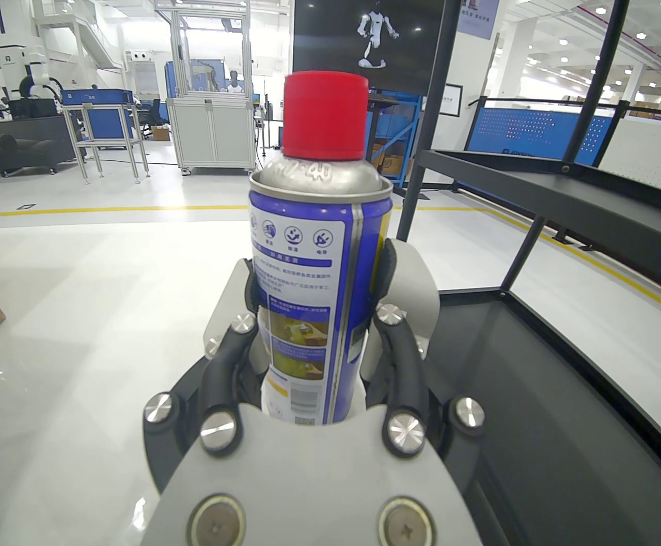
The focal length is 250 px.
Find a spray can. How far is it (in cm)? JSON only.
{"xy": [320, 203], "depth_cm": 8.4}
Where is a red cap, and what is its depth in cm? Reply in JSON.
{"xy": [324, 105], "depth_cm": 8.2}
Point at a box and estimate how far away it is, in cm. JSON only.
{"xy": [161, 133], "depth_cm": 450.8}
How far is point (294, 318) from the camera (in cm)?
10.4
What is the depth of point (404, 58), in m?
2.368
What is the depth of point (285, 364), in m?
0.119
